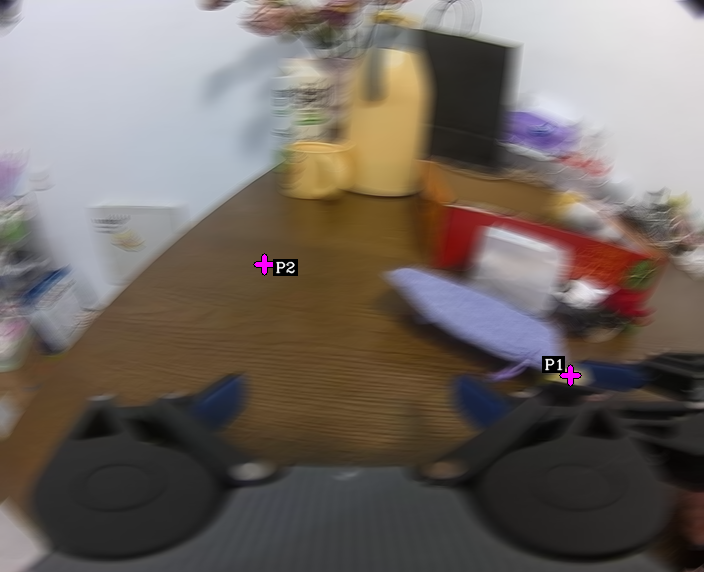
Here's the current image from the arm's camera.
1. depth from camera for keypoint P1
Around 185 mm.
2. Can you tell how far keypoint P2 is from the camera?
Around 319 mm.
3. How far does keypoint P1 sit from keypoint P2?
Around 286 mm.
